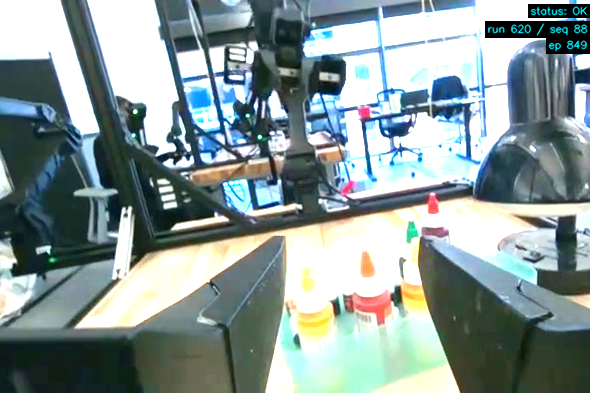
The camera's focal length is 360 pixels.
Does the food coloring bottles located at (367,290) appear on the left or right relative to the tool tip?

Pretty sure it's right.

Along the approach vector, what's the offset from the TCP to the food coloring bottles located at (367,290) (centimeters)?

The food coloring bottles located at (367,290): 16.9 cm.

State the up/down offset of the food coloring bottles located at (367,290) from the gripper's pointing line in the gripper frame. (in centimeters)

About 13.3 cm down.

